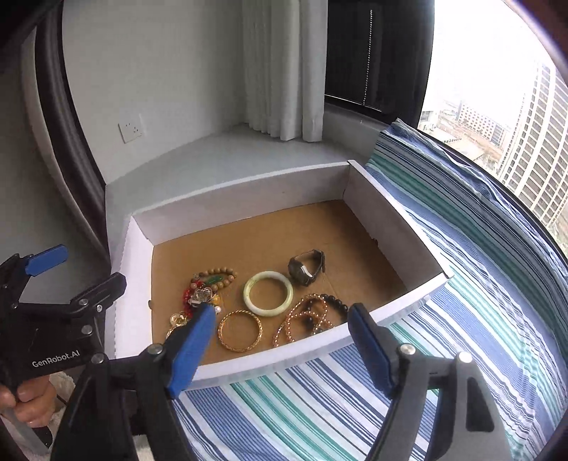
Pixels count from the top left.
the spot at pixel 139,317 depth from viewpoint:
28 cm.
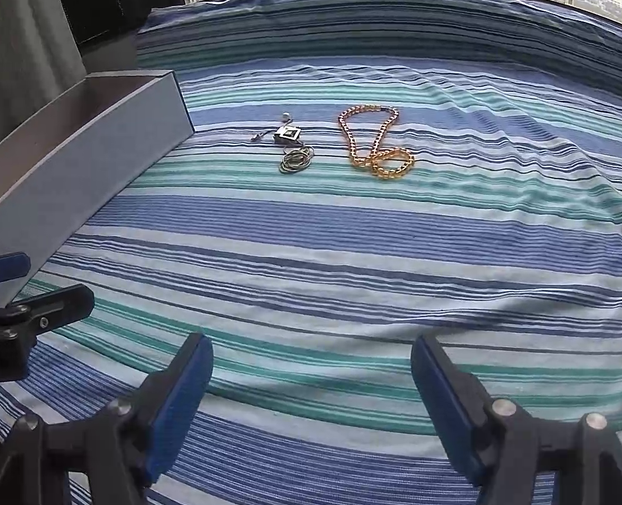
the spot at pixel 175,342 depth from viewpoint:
24 cm.
